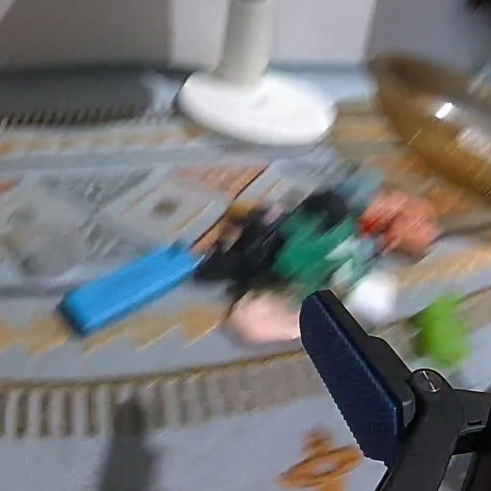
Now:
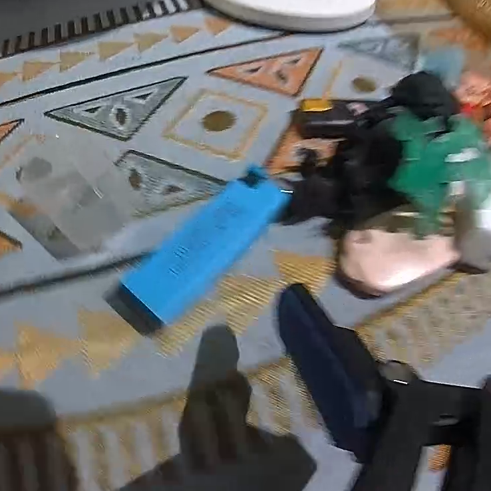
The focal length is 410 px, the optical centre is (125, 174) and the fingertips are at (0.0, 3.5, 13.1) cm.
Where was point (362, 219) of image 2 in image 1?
[253, 288]
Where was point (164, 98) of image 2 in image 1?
[132, 182]
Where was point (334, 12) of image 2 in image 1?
[291, 133]
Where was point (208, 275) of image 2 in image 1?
[126, 306]
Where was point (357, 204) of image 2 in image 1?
[254, 277]
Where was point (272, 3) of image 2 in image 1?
[239, 120]
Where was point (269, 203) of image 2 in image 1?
[186, 266]
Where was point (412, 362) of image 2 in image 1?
[268, 399]
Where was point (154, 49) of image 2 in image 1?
[136, 144]
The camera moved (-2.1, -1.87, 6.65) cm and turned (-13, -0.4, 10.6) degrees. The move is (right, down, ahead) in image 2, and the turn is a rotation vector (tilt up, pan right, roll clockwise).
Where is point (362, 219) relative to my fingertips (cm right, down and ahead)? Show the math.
Same point in image 1: (253, 288)
Lens distortion: too large to triangulate
Depth ≈ 14.7 cm
Right of the camera ≈ 9.7 cm
Down from the camera ≈ 1.8 cm
Offset = (right, down, depth) - fingertips = (9.7, 1.8, 14.7) - (0.0, 3.5, 13.1) = (9.7, -1.7, 1.6) cm
Is that point where the fingertips would close? no
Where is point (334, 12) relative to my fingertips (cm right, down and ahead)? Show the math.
Same point in image 1: (291, 133)
Lens distortion: too large to triangulate
Depth ≈ 24.4 cm
Right of the camera ≈ 14.6 cm
Down from the camera ≈ -11.3 cm
Offset = (right, down, depth) - fingertips = (14.6, -11.3, 24.4) - (0.0, 3.5, 13.1) = (14.6, -14.8, 11.3) cm
Is that point where the fingertips would close? no
